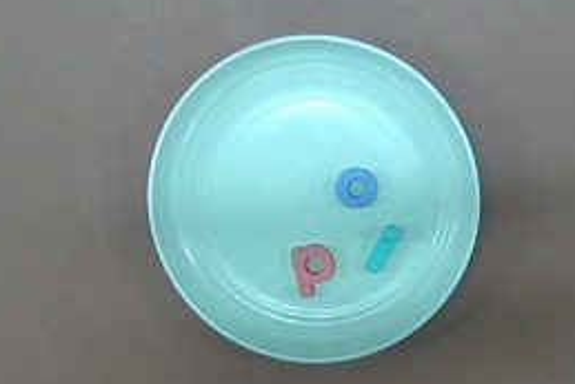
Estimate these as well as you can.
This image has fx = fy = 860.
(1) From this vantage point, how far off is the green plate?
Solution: 52.4 centimeters
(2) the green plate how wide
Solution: 19.5 centimeters
